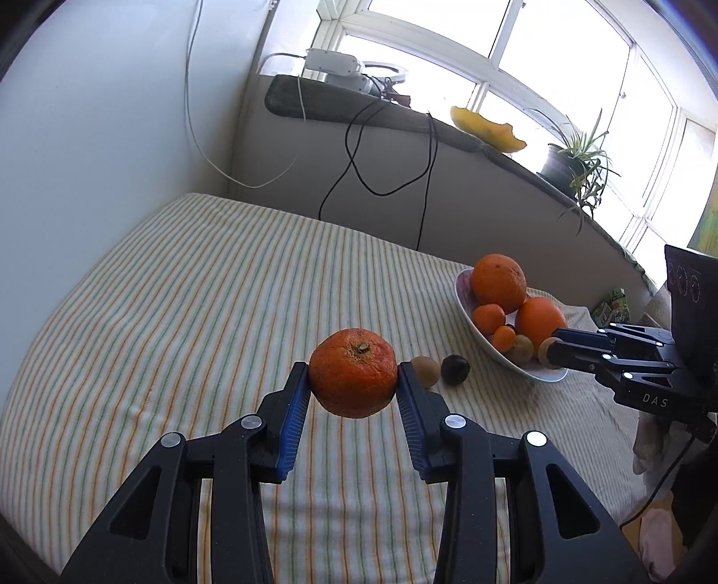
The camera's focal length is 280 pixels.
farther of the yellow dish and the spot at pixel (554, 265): spot at pixel (554, 265)
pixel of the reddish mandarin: (352, 372)
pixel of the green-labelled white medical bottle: No green-labelled white medical bottle in view
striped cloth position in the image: (187, 297)
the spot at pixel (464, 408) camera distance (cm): 20.0
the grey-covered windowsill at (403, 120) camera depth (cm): 42.9
